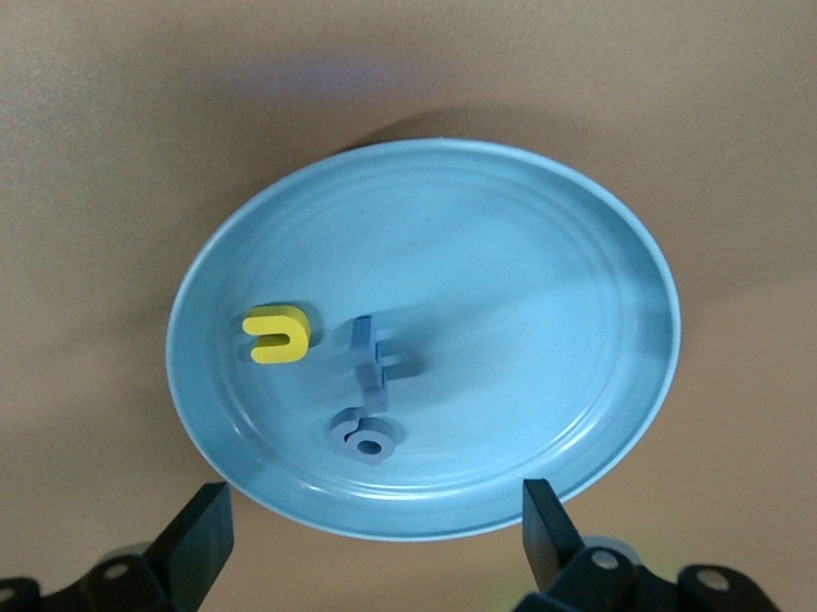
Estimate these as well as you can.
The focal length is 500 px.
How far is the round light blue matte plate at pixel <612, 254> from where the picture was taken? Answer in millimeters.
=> 181 mm.
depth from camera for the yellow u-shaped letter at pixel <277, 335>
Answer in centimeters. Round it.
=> 20 cm.
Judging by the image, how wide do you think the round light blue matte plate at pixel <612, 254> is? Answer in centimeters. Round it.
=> 19 cm.
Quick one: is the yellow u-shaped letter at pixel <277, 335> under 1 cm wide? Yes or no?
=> No.
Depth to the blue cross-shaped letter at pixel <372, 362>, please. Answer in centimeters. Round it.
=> 20 cm.
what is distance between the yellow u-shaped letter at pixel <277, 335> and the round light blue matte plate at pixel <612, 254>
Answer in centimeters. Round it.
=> 13 cm.
